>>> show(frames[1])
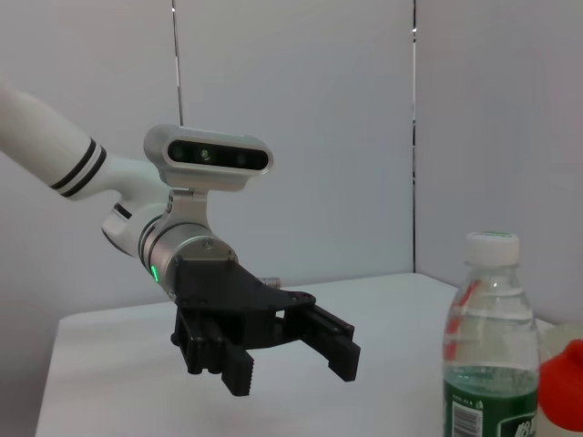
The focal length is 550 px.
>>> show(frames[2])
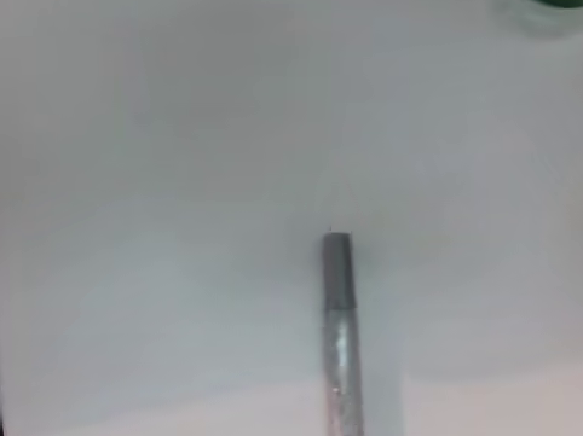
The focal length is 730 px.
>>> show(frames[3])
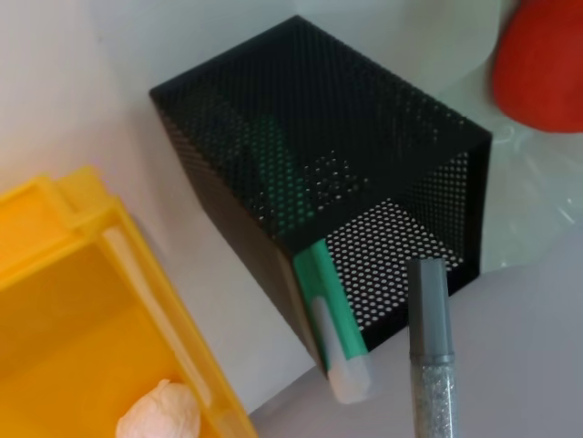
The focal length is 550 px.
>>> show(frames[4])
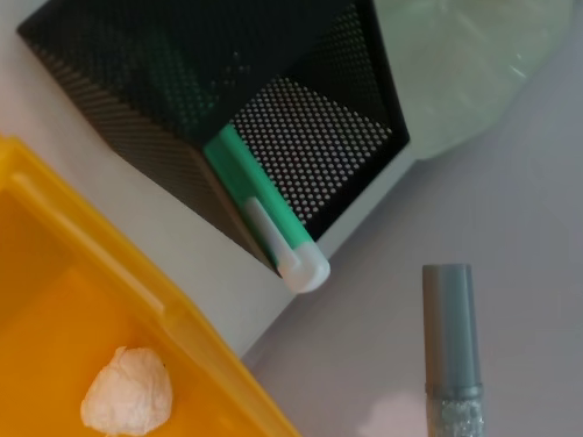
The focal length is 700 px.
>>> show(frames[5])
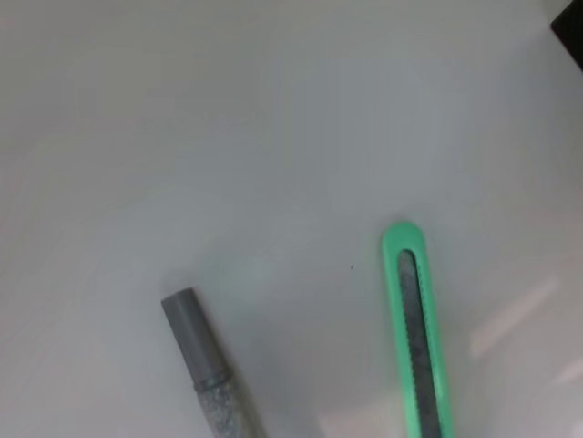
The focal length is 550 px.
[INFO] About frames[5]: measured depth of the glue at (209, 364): 18 centimeters
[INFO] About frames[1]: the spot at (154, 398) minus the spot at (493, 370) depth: 19 centimeters
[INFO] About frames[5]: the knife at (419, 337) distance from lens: 19 centimeters
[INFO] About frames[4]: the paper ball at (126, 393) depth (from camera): 33 centimeters
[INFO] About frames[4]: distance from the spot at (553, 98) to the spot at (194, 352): 36 centimeters
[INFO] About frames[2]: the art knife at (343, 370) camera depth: 31 centimeters
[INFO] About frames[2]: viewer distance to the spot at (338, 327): 31 centimeters
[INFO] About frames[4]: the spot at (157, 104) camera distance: 20 centimeters
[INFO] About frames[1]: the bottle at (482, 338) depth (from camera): 35 centimeters
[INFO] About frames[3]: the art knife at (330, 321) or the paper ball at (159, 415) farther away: the paper ball
